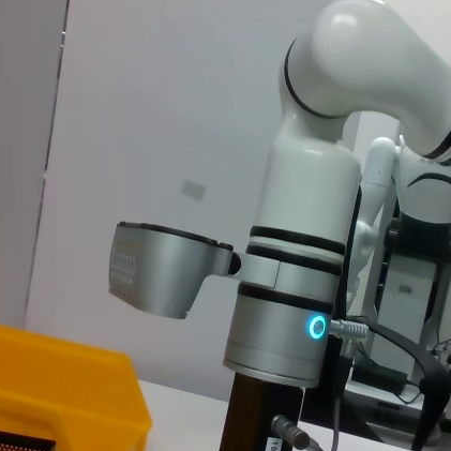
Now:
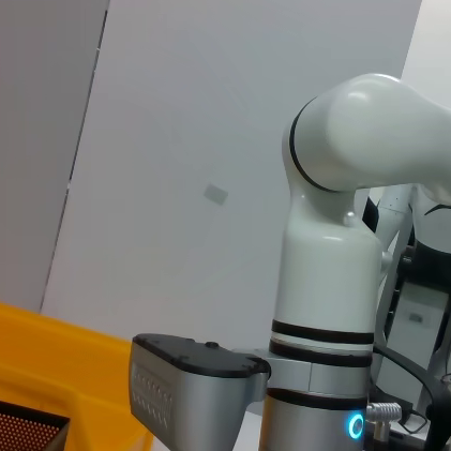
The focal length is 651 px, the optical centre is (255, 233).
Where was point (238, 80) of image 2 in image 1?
[208, 73]
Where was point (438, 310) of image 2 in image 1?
[427, 279]
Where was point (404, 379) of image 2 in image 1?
[397, 355]
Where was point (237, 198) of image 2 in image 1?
[215, 193]
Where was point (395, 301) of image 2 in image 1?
[384, 274]
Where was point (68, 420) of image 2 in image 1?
[53, 443]
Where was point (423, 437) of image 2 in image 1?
[419, 407]
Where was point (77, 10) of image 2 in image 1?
[37, 11]
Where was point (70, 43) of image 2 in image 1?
[32, 46]
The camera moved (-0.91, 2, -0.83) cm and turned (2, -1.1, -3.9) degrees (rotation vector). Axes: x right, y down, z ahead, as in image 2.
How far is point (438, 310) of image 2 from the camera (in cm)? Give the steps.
Match in image 1: (427, 279)
Lens distortion: small
With the camera's turn undone = (427, 279) rotated by (-2, 1.1, 3.9) degrees = (437, 314)
Shift in y = 314 − 310 = 4 px, too small to triangulate
Depth by eye ≈ 247.1 cm
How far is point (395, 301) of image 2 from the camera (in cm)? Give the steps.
Match in image 1: (384, 274)
Lens distortion: small
With the camera's turn undone = (384, 274) rotated by (-2, 1.1, 3.9) degrees = (394, 306)
Shift in y = 306 − 301 = 5 px, too small to triangulate
Depth by eye ≈ 252.0 cm
